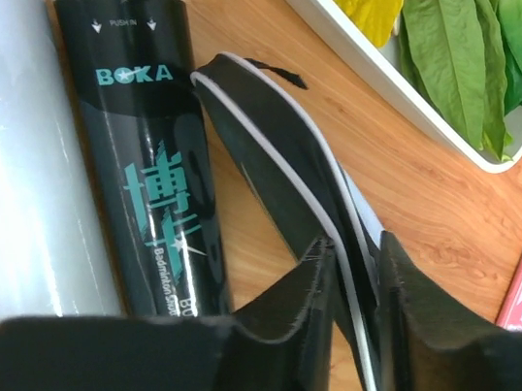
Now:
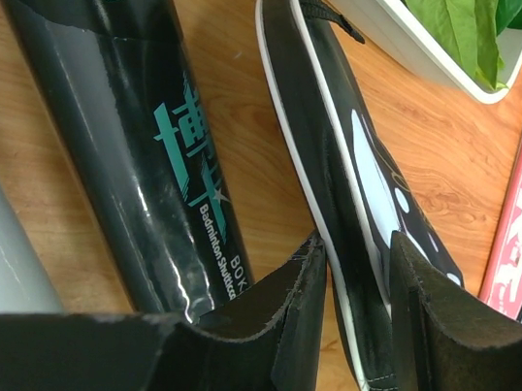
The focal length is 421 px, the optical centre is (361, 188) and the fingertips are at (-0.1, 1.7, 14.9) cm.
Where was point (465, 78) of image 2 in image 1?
[468, 149]
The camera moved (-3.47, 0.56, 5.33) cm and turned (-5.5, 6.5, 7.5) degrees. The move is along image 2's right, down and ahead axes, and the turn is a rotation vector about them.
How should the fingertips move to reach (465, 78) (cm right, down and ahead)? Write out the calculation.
Same point in image 1: (468, 149)
Lens distortion: small
Without the rotation = (468, 149) rotated by (5.5, -6.5, -7.5) degrees = (411, 99)
Shift in x = 411 - 465 = -54 px
Pixels from centre = 411 - 361 = 50 px
Depth = (focal length * move right - pixels from centre * move ahead) / shift = (421 * (-3.47) - 50 * 5.33) / (-54) = (-1460.87 - 266.5) / (-54) = -1727.37 / (-54) = 32.0 cm
Right of the camera = (x - centre x) * depth / focal length = (465 - 361) * 32.0 / 421 = 7.9 cm
Down from the camera = (y - centre y) * depth / focal length = (78 - 188) * 32.0 / 421 = -8.4 cm
From the fingertips = (right, down, depth) - fingertips = (7.9, -8.4, 32.0) - (-0.1, 1.7, 14.9) = (8.0, -10.1, 17.1) cm
Between the fingers? no
